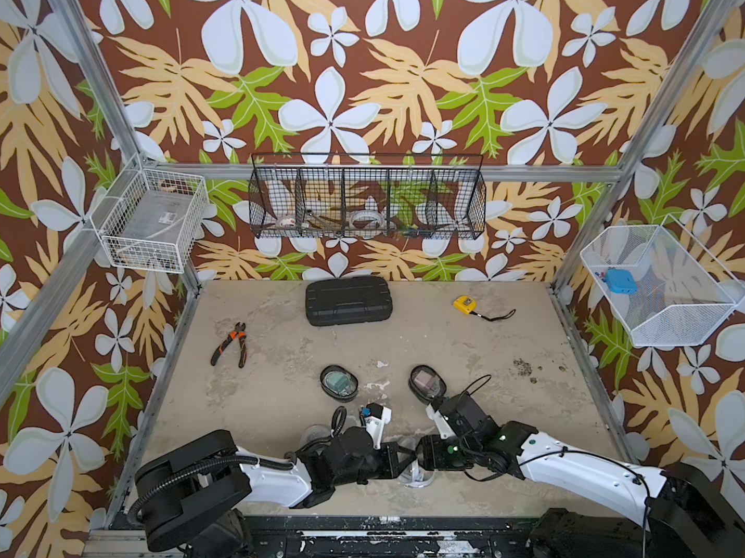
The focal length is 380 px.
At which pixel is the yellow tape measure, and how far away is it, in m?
(466, 304), 1.159 m
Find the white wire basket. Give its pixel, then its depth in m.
(152, 218), 0.873 m
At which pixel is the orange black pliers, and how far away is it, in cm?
(240, 332), 109.4 cm
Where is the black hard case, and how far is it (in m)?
(350, 299), 1.120 m
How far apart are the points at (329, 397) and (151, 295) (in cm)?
56.0
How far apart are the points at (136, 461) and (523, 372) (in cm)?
101.3
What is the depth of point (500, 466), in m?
0.606
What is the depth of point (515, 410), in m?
0.962
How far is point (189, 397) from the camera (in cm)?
97.9
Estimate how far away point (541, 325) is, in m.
1.150
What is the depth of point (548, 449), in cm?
56.9
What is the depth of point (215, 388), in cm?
99.5
